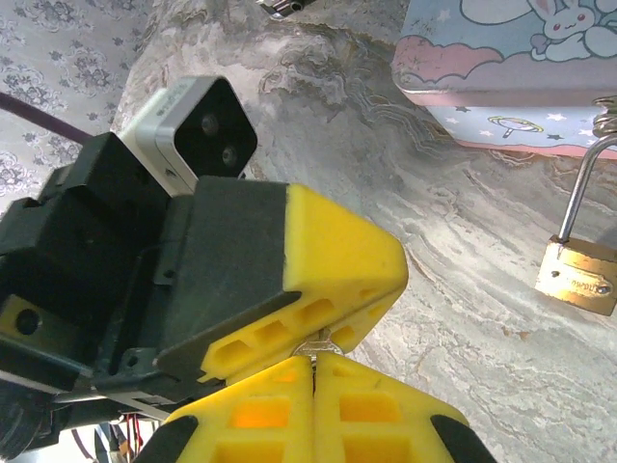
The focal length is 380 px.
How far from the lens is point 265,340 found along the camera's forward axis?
9.9cm

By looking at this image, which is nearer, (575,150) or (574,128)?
(574,128)

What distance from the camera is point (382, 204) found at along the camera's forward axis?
241 millimetres

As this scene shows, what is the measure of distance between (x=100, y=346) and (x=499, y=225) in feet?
0.608

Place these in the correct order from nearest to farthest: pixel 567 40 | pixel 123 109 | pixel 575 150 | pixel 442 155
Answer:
1. pixel 567 40
2. pixel 575 150
3. pixel 442 155
4. pixel 123 109

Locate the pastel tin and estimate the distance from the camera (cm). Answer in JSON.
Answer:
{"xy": [501, 81], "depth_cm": 13.4}

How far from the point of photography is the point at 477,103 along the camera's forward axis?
14.9 cm

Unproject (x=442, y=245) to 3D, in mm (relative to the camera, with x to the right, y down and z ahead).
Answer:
(75, 8, 212)

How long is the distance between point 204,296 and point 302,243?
0.027 meters

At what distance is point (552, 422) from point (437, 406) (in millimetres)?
144

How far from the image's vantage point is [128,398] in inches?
3.90

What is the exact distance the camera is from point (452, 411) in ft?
0.213

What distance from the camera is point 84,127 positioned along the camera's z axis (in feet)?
1.797

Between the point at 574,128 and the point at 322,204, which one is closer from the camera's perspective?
the point at 322,204

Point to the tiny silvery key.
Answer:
(318, 345)

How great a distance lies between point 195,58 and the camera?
1.388 ft

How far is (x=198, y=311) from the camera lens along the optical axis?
91 millimetres

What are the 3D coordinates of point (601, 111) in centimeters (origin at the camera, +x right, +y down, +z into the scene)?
(10.2, -4.2, 13.1)

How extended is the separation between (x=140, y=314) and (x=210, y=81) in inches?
4.04
